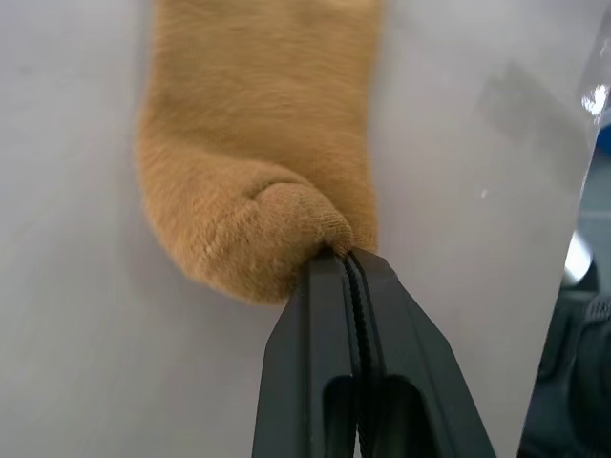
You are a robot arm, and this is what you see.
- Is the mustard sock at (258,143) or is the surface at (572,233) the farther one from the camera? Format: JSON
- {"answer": "surface at (572,233)"}
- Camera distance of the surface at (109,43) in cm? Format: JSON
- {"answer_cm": 11.8}
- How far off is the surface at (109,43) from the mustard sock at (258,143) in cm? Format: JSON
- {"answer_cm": 5.8}
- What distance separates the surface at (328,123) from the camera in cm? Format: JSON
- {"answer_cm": 13.3}
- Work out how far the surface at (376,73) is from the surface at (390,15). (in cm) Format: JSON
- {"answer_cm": 4.0}
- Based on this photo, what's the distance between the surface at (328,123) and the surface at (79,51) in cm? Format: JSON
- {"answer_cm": 8.2}
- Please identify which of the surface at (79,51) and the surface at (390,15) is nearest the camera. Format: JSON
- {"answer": "surface at (79,51)"}
